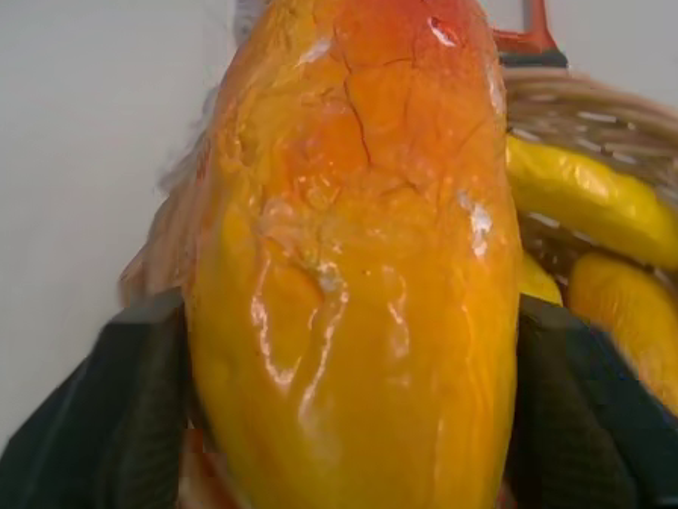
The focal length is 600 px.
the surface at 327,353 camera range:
0.07 metres
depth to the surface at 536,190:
0.23 metres
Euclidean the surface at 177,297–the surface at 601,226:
0.19 metres
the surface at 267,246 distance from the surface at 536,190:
0.18 metres
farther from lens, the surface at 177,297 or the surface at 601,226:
the surface at 601,226
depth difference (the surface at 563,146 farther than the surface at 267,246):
0.16 metres
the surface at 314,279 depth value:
0.07 metres
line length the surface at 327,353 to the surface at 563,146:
0.19 metres
